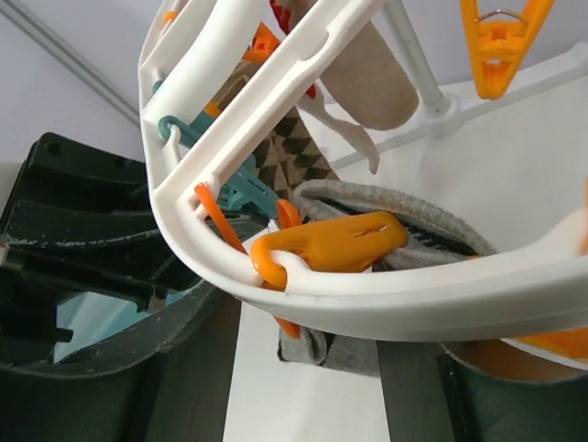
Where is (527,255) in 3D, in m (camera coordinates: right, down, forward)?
(0.039, 0.006, 0.071)

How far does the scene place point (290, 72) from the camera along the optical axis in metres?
0.144

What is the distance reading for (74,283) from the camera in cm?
24.8

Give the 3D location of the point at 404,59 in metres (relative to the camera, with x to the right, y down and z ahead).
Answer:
(0.132, -0.192, 0.513)

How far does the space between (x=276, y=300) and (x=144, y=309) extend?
0.651ft

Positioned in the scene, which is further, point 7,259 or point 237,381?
point 237,381

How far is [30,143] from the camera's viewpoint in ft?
2.846

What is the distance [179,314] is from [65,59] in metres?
0.960

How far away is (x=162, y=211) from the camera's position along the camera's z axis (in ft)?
0.487

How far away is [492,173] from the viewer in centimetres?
50.1

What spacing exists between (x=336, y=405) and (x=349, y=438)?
0.117 ft

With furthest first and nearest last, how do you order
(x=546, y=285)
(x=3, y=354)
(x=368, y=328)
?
(x=3, y=354) > (x=368, y=328) > (x=546, y=285)

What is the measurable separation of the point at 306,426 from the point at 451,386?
45.0cm

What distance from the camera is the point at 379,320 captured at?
86 mm

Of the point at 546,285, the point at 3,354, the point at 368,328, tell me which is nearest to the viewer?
the point at 546,285

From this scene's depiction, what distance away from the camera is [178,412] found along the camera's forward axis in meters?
0.080

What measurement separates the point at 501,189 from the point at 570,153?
0.262ft

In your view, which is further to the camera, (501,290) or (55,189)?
(55,189)

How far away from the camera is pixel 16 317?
1.019ft

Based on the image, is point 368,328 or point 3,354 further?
point 3,354

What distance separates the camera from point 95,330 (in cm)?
76.1

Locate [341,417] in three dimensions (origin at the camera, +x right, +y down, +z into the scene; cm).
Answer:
(5.0, 20.3, 45.6)

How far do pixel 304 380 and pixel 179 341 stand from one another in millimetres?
447
